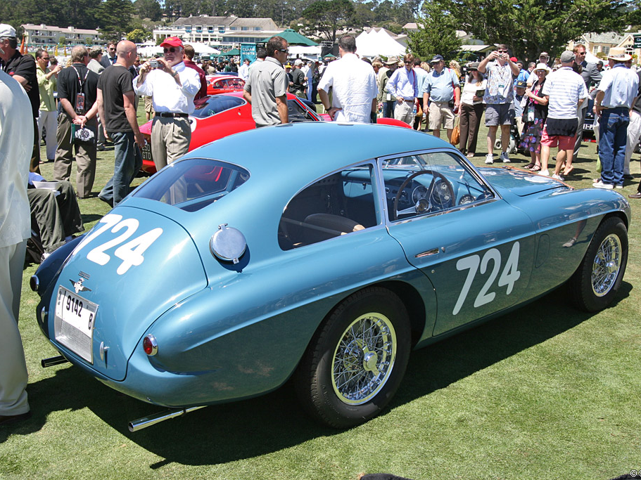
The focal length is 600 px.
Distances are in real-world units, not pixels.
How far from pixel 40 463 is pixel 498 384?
8.50 ft

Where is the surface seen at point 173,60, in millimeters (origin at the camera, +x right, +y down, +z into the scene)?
(-1719, -2099, 7106)

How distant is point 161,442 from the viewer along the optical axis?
124 inches

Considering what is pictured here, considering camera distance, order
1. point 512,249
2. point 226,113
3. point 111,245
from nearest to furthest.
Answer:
point 111,245 < point 512,249 < point 226,113

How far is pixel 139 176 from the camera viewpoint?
10.1m

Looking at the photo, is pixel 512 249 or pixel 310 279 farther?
pixel 512 249

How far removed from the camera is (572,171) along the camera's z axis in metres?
10.6

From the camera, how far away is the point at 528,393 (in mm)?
3618

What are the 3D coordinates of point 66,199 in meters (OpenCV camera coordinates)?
(-2.59, -0.41, 6.23)

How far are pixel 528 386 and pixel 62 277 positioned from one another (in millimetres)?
2796

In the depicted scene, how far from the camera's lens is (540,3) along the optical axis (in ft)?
152

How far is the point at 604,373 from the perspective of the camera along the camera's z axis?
3.86 m

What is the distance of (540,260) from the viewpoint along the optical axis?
4180 millimetres

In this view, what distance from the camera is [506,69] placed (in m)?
10.3

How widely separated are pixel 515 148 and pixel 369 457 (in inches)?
428

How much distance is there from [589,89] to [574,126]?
3995mm

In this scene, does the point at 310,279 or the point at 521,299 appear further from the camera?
the point at 521,299

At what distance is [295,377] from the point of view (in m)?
3.06

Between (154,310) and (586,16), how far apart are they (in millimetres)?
49472

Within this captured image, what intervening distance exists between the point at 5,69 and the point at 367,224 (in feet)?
18.0

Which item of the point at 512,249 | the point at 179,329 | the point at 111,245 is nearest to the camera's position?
the point at 179,329

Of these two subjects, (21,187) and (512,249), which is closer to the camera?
(21,187)

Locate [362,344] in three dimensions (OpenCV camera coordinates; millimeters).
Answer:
(227, 563, 3235)
